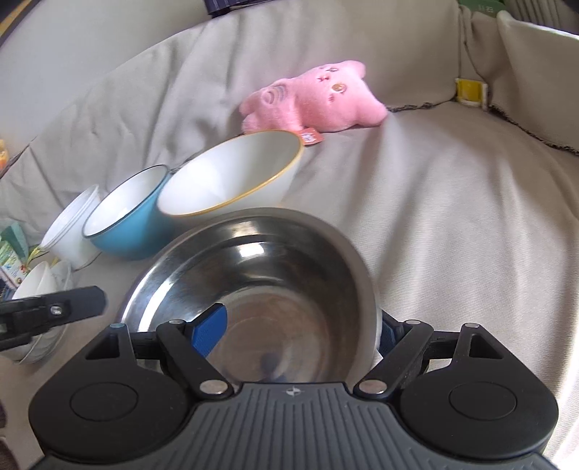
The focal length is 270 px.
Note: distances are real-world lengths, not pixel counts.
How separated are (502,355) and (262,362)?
0.116 m

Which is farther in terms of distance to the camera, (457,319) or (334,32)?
(334,32)

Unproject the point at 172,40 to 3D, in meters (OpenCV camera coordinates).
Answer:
(-0.236, -0.394, 0.370)

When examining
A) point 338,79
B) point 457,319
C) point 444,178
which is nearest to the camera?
point 457,319

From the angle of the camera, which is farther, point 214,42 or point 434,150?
point 214,42

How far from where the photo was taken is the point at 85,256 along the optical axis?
323mm

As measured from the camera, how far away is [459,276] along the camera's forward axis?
174 millimetres

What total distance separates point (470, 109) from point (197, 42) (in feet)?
1.753

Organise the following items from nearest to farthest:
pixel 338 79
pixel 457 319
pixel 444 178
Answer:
pixel 457 319 → pixel 444 178 → pixel 338 79

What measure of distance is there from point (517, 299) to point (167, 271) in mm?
248

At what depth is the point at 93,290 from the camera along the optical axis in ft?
0.454

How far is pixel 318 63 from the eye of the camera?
1.407 ft

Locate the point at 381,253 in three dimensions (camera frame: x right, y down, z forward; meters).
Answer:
(0.068, 0.007, 0.205)

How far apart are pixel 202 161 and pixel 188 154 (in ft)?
0.758

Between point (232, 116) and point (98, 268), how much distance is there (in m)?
0.357

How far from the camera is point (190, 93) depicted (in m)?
0.426

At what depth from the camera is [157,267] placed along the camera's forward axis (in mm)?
158

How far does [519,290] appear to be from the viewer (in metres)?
0.150

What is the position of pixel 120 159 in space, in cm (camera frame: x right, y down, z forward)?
(-37.7, -18.5, 47.8)

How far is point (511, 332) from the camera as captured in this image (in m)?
0.135

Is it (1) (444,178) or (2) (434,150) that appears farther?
(2) (434,150)

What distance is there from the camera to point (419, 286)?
0.175 metres

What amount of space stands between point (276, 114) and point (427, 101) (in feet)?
0.971
